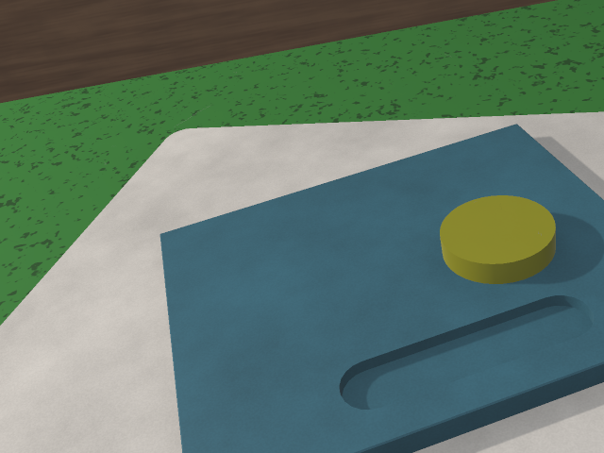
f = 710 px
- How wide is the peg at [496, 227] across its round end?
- Approx. 4.7 centimetres
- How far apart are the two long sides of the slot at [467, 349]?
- Approx. 2.3 centimetres
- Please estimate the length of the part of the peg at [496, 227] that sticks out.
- Approx. 1.0 centimetres
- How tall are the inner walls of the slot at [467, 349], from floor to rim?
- Approx. 0.5 centimetres
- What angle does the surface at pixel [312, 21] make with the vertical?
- Approx. 0 deg
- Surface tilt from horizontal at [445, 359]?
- Approx. 0 deg
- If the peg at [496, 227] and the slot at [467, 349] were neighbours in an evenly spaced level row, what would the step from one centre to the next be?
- Approx. 6.0 centimetres
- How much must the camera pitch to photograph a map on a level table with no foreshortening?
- Approx. 56 deg
